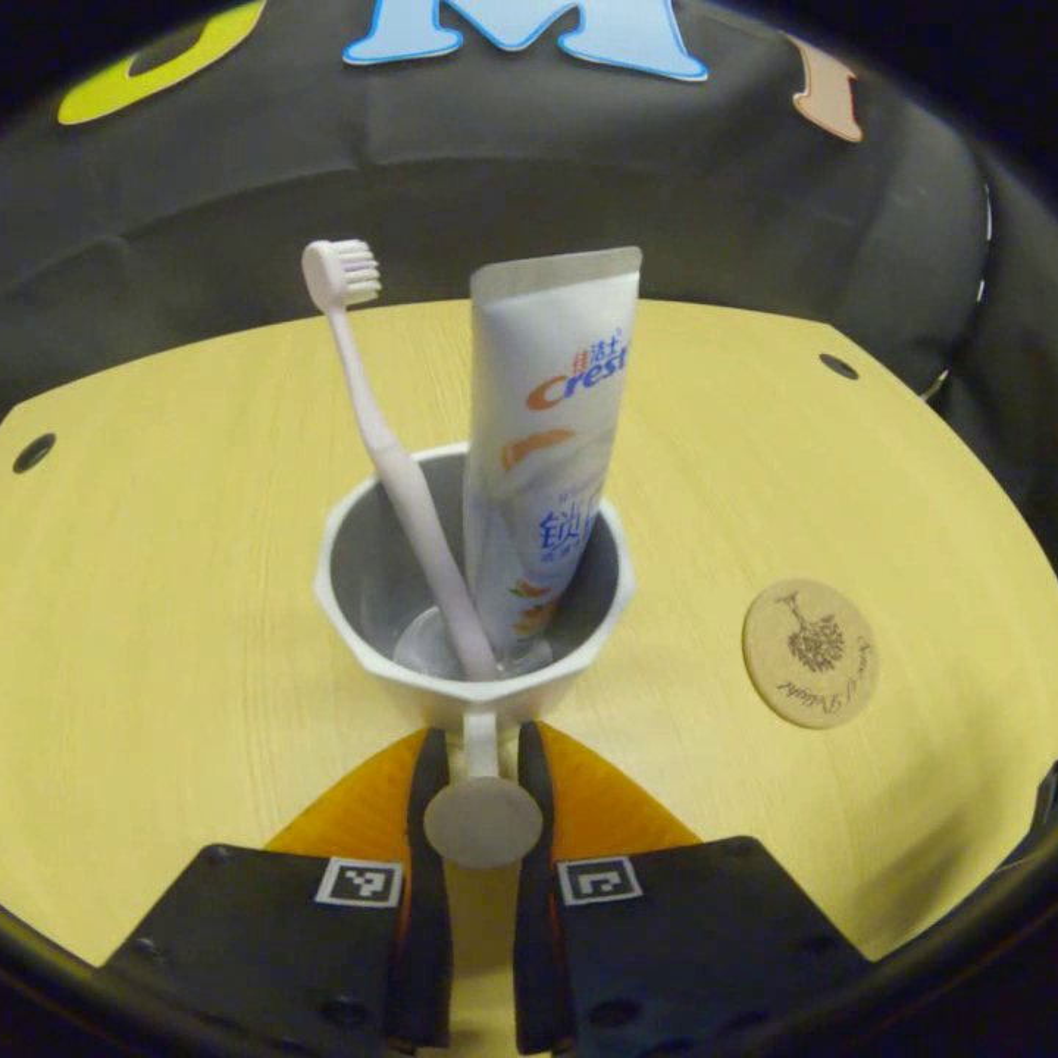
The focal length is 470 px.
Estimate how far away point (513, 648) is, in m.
0.157
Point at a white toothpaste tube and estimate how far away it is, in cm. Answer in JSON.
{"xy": [550, 303], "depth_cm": 7.2}
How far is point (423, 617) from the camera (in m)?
0.195
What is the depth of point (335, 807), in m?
0.093
